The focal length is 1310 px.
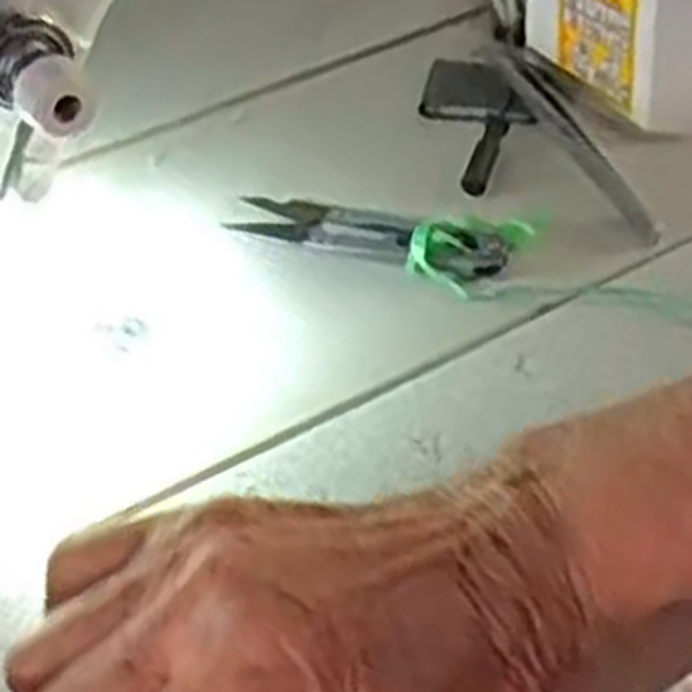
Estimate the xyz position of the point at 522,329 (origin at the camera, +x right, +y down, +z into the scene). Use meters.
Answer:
(0.054, -0.005, 0.405)

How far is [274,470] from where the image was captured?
0.37m

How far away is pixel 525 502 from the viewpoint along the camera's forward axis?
0.30 metres

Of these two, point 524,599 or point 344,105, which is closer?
point 524,599

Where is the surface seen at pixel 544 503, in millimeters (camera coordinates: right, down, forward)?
(45, 36, 300)

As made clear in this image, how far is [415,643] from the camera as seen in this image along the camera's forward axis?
0.27 metres

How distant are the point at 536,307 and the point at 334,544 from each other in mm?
158

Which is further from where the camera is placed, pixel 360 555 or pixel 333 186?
pixel 333 186

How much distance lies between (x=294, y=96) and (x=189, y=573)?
28.0cm

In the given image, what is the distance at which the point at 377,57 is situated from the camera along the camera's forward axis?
529 millimetres

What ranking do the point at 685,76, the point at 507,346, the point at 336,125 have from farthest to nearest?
the point at 336,125
the point at 685,76
the point at 507,346

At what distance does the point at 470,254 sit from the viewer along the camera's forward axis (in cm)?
43.0

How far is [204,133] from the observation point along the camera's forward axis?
1.654 ft

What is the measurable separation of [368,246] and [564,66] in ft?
0.40

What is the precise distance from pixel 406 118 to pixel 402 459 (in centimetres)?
17.5

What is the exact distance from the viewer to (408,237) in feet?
1.43

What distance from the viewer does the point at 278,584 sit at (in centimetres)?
27.1

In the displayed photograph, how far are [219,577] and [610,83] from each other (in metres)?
0.28

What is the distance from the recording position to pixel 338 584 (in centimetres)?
27.5

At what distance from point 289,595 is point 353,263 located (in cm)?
19.1

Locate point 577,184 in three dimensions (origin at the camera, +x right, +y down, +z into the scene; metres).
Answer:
(0.083, -0.058, 0.464)

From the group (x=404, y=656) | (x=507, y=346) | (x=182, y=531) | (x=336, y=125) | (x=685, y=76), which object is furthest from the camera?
(x=336, y=125)
